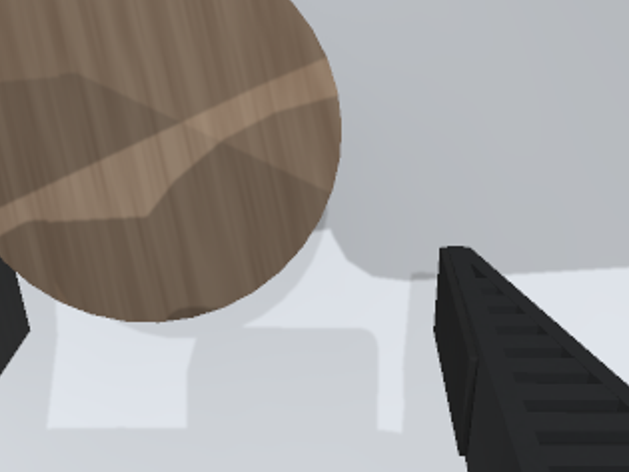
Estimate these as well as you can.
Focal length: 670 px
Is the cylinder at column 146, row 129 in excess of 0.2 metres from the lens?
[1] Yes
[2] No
2
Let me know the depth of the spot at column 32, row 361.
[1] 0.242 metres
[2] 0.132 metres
2
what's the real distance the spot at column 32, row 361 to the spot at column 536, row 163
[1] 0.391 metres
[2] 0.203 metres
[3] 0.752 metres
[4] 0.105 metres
4
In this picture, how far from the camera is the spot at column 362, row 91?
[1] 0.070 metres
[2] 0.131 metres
2
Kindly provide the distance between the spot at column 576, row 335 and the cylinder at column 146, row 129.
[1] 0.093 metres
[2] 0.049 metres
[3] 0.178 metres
1
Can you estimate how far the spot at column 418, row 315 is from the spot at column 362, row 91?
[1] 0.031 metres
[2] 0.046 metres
2
